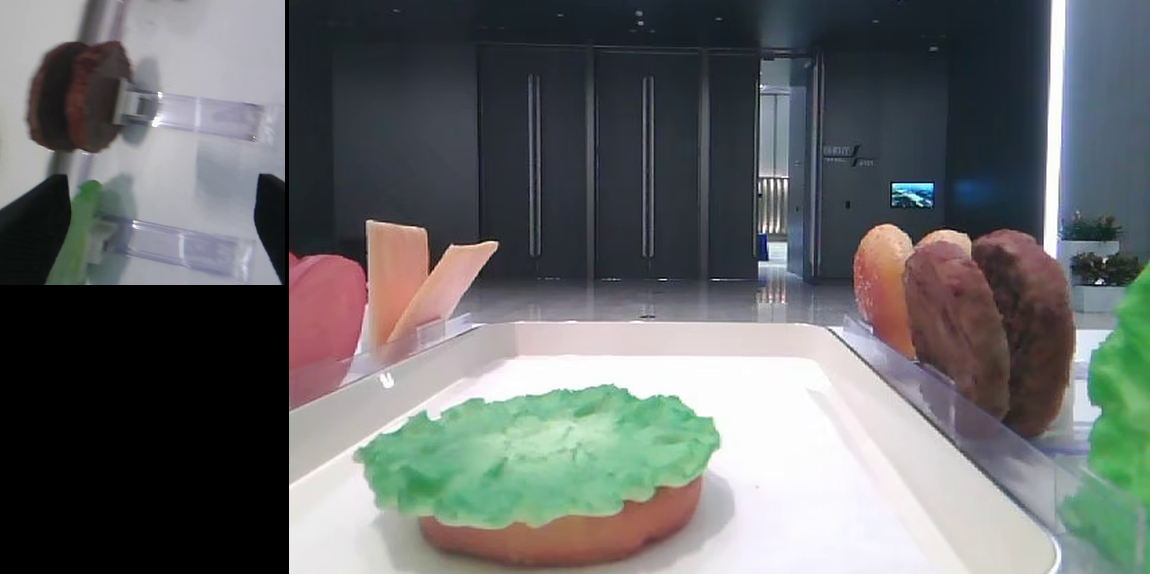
I want to know how far the counter at (280, 53) is from the camera. Round it. Reply in plain English. Looking through the camera, the counter at (280, 53) is about 0.24m away.
I want to know how far the spot at (264, 52) is from the camera. Round it. Reply in plain English. Looking through the camera, the spot at (264, 52) is about 0.24m away.
I want to know how far the spot at (275, 70) is from the camera. Round it. Reply in plain English. Looking through the camera, the spot at (275, 70) is about 0.24m away.
I want to know how far the spot at (193, 229) is from the camera. Round it. Reply in plain English. Looking through the camera, the spot at (193, 229) is about 0.27m away.
I want to know how far the spot at (221, 123) is from the camera. Round it. Reply in plain English. Looking through the camera, the spot at (221, 123) is about 0.25m away.
